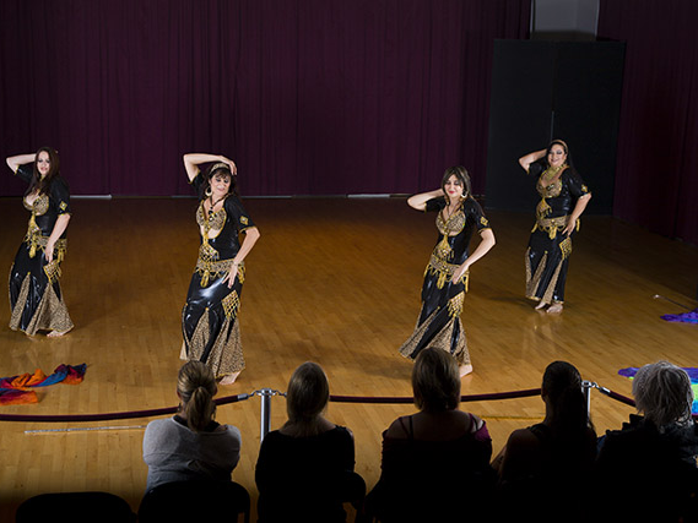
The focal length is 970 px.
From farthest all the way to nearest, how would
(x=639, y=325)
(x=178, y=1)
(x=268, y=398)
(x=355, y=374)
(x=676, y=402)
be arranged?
(x=178, y=1), (x=639, y=325), (x=355, y=374), (x=268, y=398), (x=676, y=402)

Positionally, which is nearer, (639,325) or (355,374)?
(355,374)

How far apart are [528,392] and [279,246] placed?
6.19 metres

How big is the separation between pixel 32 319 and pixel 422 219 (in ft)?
22.1

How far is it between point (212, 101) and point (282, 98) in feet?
3.40

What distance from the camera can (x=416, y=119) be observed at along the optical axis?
14994 mm

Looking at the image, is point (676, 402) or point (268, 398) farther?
point (268, 398)

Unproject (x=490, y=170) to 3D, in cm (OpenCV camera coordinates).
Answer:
(199, -128, 1368)

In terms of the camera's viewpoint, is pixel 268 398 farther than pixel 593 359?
No

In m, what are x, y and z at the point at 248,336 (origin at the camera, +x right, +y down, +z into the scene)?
(-0.76, 0.56, 7.30)

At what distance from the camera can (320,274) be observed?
9.42m

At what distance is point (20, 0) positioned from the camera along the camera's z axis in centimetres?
1315

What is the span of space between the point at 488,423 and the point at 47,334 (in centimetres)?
343

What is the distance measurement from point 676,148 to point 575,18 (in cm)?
335

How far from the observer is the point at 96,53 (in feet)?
44.6

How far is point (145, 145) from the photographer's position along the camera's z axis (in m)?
14.1

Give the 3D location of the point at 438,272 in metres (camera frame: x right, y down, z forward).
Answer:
(0.59, 0.07, 6.36)

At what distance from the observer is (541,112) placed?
13.2 metres

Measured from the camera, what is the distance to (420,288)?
8.96 metres

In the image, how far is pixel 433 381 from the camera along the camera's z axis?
3.63 metres

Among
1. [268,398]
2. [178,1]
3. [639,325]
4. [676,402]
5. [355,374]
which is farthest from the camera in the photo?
[178,1]

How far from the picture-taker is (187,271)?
370 inches

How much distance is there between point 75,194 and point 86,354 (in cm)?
775
